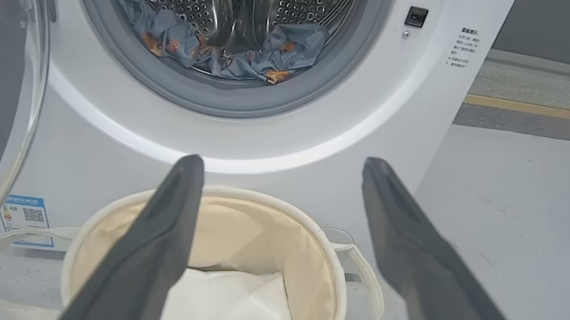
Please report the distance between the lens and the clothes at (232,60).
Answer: It's roughly 55.4 cm from the lens.
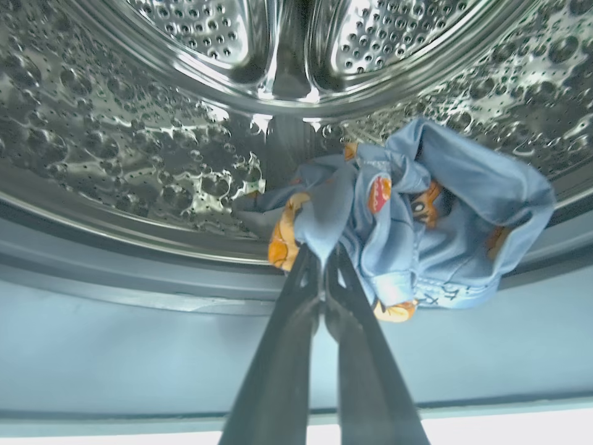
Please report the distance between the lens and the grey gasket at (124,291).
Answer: It's roughly 16.7 cm from the lens.
